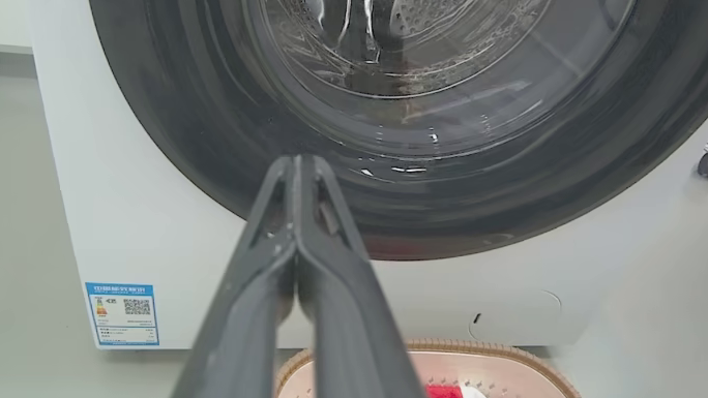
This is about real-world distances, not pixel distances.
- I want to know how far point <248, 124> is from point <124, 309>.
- 28.6 cm.
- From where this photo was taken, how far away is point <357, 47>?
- 44.5 cm.
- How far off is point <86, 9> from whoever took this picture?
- 33.1 cm.
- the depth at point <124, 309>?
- 55.2 cm.
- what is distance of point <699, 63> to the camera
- 42.1 cm.
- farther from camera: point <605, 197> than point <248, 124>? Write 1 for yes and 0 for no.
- 1
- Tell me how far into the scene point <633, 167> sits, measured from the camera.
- 47.5 cm.
